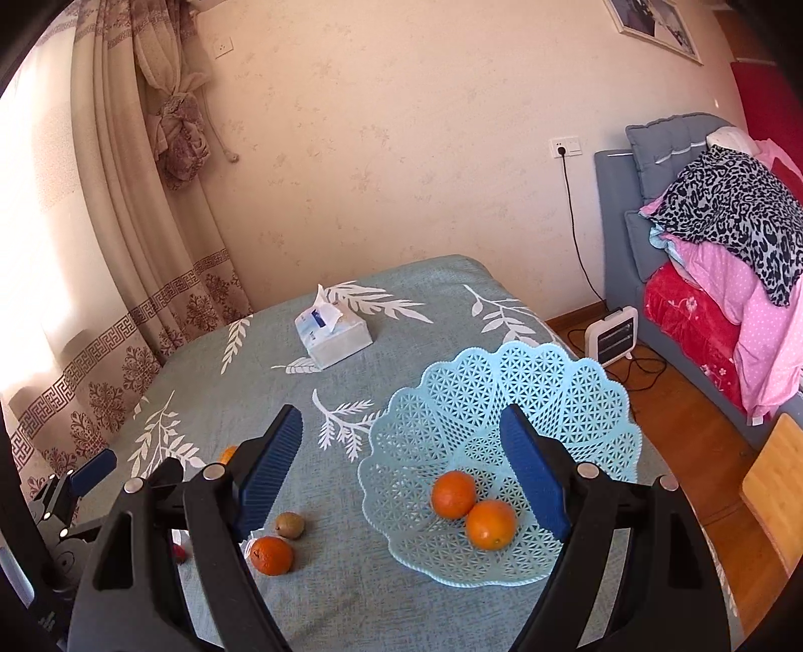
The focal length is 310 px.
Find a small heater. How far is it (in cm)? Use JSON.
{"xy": [612, 336], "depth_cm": 104.4}
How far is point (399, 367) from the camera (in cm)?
39.9
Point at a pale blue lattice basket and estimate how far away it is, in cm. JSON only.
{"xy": [439, 426], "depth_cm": 28.1}
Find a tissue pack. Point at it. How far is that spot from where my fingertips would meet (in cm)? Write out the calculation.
Where the fingertips would meet: at (400, 414), depth ≈ 12.9 cm
Tissue pack: at (332, 333), depth ≈ 43.2 cm
Forward = object depth - fingertip depth = 43.2 - 12.9 = 30.3 cm
Right of the fingertips ≈ -9.3 cm
Down from the fingertips ≈ -3.0 cm
Distance = sqrt(forward^2 + right^2 + down^2) = sqrt(30.3^2 + (-9.3)^2 + (-3.0)^2) = 31.8 cm
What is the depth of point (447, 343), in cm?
41.2
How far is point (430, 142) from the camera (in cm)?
103.8
